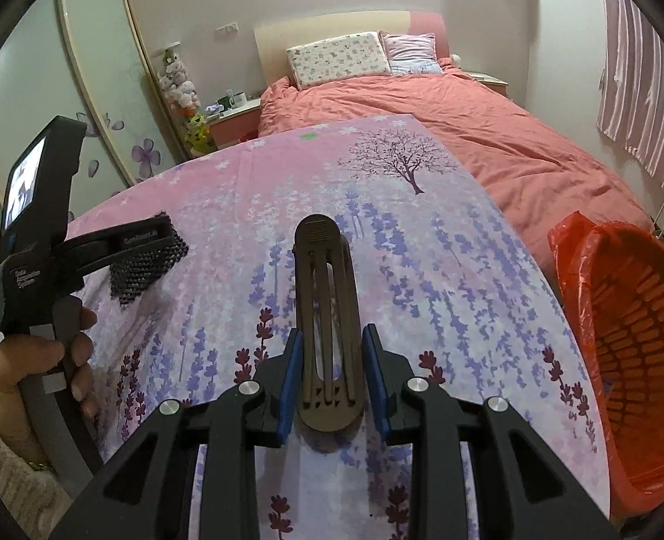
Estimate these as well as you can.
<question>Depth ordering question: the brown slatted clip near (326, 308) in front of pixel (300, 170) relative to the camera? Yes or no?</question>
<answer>yes</answer>
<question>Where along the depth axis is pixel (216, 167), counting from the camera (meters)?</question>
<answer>0.294 meters</answer>
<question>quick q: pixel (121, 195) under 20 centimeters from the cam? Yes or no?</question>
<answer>no</answer>
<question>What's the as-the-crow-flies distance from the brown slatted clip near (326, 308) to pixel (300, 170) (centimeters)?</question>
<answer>16.9 centimeters</answer>
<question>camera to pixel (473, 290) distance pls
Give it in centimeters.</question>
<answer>13.5 centimeters</answer>
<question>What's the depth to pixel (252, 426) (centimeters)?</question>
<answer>6.2 centimeters</answer>
